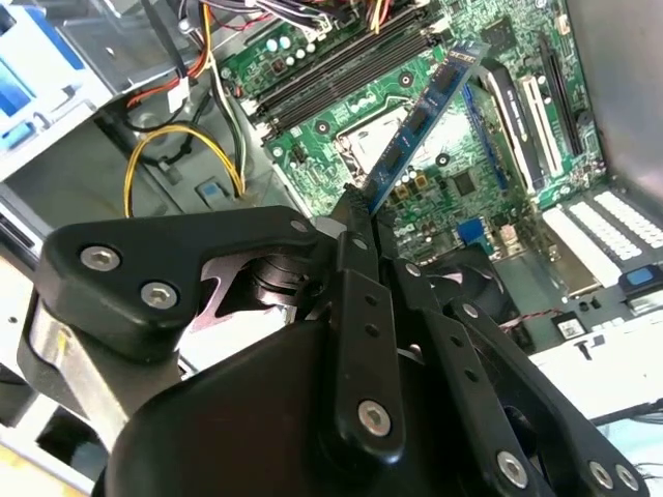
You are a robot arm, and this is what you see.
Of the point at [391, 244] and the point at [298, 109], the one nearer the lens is the point at [391, 244].
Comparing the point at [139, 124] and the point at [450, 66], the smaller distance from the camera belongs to the point at [450, 66].
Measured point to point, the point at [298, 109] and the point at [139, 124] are 13.7 cm apart.
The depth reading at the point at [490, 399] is 7.9 cm.
